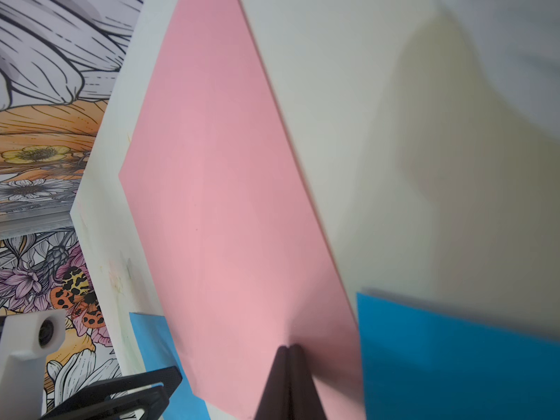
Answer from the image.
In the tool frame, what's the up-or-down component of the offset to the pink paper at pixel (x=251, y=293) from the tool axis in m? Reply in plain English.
Measured in the wrist cam image, the pink paper at pixel (x=251, y=293)'s vertical distance from the end effector's aim line is 0.006 m up.
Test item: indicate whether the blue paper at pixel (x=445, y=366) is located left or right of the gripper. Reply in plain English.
From the hand's current position, the blue paper at pixel (x=445, y=366) is to the right.
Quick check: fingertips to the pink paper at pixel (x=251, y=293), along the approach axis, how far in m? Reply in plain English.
The fingertips would draw even with the pink paper at pixel (x=251, y=293) after a forward move of 0.025 m.
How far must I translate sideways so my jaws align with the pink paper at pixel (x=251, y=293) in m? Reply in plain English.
Centering the tool tip on the pink paper at pixel (x=251, y=293) calls for a sideways translation of 0.019 m to the left.
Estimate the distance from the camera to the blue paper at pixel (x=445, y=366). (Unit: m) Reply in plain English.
Along the camera's viewing axis, the blue paper at pixel (x=445, y=366) is 0.064 m out.
